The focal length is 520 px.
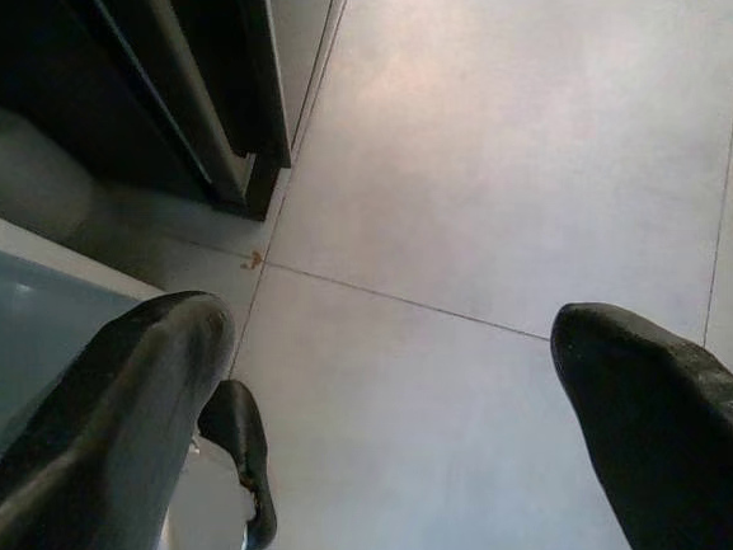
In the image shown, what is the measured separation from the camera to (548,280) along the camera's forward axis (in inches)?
25.27

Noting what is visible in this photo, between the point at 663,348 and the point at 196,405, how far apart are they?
3.02 inches

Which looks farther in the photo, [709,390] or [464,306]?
[464,306]

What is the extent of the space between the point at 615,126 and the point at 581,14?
16.6 centimetres

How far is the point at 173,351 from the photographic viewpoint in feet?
0.25

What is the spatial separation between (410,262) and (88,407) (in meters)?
0.58

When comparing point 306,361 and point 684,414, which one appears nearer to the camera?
point 684,414

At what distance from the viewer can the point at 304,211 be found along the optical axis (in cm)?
64.0

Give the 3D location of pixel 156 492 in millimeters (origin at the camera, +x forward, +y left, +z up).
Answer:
(75, 31, -32)

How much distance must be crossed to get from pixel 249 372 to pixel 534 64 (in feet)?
1.81

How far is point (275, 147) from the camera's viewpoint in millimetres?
613

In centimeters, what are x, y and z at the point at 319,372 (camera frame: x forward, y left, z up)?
(60.9, 5.6, -11.6)

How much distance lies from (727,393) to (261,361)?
1.883 feet

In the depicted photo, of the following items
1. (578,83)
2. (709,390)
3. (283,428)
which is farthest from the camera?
(578,83)

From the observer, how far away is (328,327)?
0.62 meters

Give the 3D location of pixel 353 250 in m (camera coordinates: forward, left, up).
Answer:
(0.628, 0.016, 0.029)

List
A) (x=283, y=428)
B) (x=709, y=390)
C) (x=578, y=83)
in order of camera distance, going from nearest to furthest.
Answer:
(x=709, y=390), (x=283, y=428), (x=578, y=83)

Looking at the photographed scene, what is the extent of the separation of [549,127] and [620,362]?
661 millimetres

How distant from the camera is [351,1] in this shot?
70.2 centimetres

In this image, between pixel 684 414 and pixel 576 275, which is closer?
pixel 684 414

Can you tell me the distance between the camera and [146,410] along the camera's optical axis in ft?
0.22

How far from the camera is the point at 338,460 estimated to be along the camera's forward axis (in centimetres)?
59.6

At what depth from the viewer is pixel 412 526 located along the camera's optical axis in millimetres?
595
